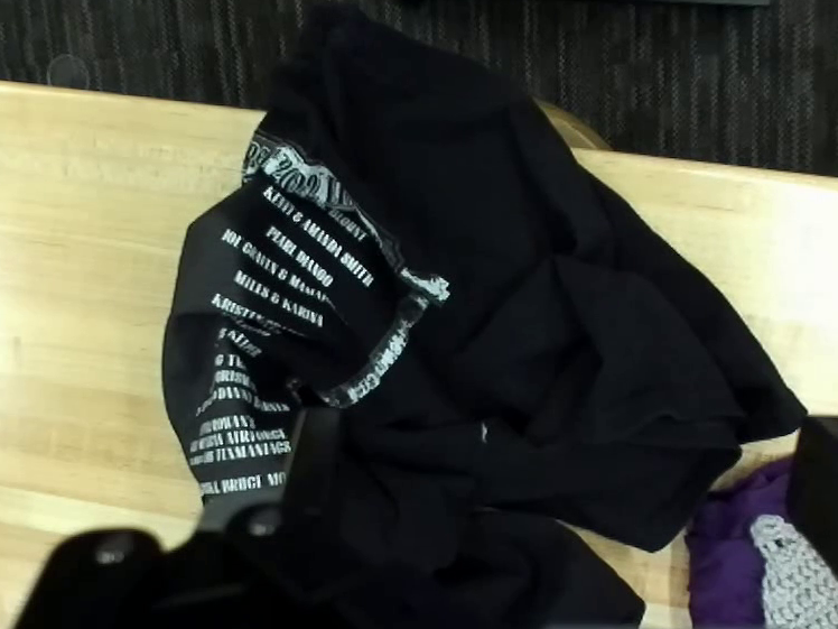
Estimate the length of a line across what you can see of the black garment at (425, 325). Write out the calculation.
Physical size ≈ 30.6 cm
Edge pixels: (213, 208), (710, 482)
Apparent size = √((710 - 213)² + (482 - 208)²) = 568 px
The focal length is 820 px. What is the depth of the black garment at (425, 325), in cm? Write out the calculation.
Depth = focal length · physical size / apparent size = 820 · 30.6 / 568 = 44.2 cm
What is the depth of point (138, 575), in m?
0.10
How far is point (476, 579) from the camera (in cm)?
48.5
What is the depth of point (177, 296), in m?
0.43
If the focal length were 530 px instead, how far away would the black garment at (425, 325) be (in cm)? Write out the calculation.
Depth = focal length · physical size / apparent size = 530 · 30.6 / 568 = 28.6 cm
